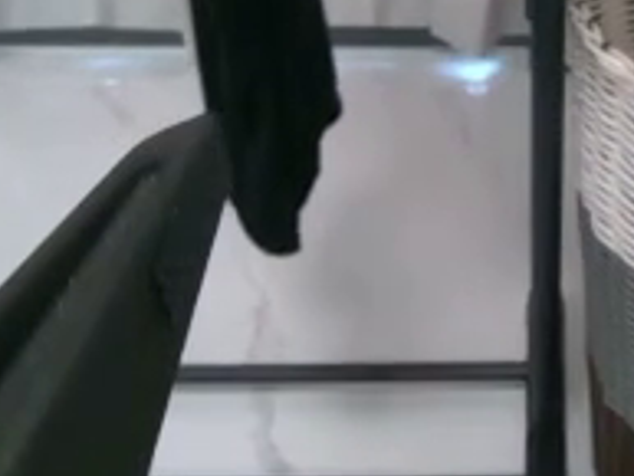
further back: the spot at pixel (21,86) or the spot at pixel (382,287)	the spot at pixel (21,86)
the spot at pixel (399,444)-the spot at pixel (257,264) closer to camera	the spot at pixel (399,444)
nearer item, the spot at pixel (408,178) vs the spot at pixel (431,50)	the spot at pixel (408,178)
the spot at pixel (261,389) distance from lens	112cm
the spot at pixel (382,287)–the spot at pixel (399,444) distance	24cm
